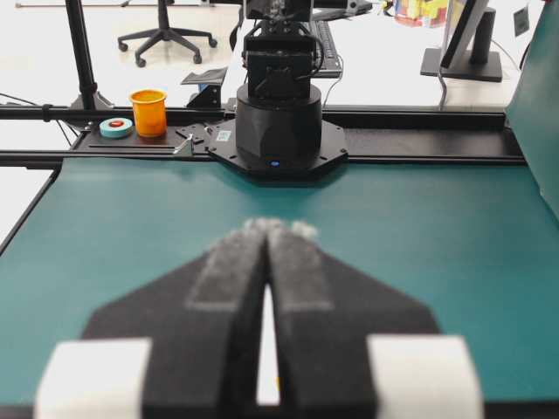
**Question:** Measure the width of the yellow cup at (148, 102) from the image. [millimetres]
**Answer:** 49 millimetres.

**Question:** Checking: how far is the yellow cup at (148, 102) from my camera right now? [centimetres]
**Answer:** 87.6 centimetres.

